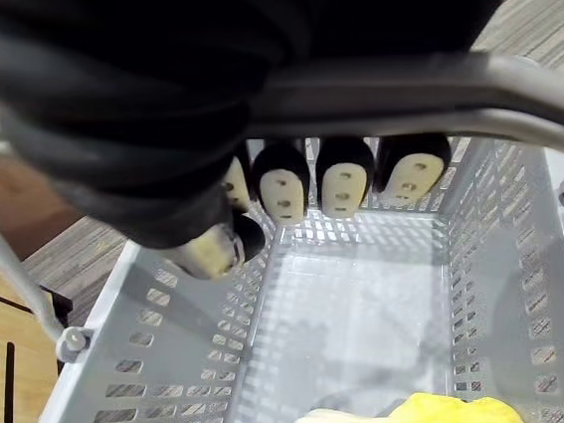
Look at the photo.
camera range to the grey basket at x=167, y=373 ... 8.3 inches
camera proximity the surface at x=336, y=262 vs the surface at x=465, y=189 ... the surface at x=465, y=189
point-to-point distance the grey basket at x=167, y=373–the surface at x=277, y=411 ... 5.8 inches
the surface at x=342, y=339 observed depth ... 12.7 inches
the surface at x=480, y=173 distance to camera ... 10.0 inches
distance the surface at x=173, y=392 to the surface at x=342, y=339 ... 7.1 inches
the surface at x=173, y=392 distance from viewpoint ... 8.6 inches
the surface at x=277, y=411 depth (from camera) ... 11.7 inches
